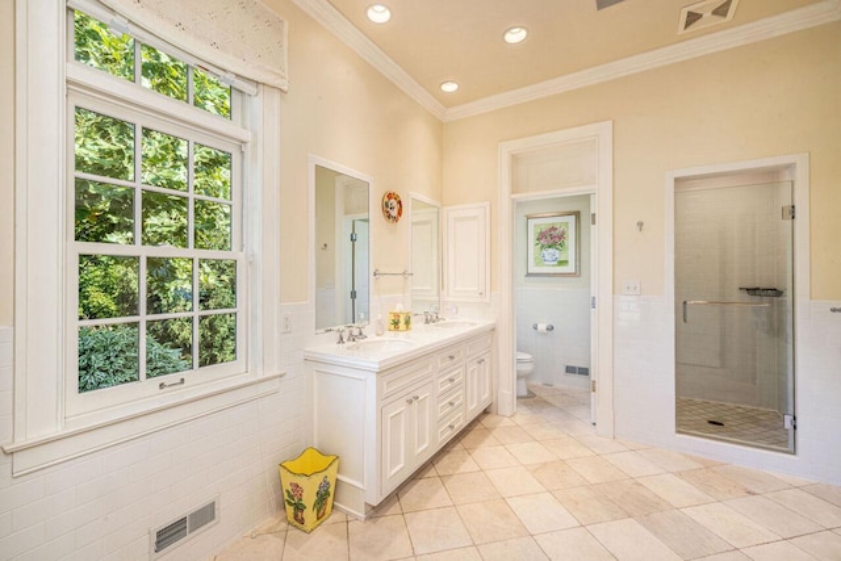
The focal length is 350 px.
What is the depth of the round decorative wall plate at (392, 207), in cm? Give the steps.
Edges: (392, 191), (392, 223)
Physical size ≈ 25.8 cm
Size in pixels = 223 − 191 = 32 px
Distance from the camera = focal length × physical size ÷ size in pixels = 350 × 25.8 ÷ 32 = 282.2 cm
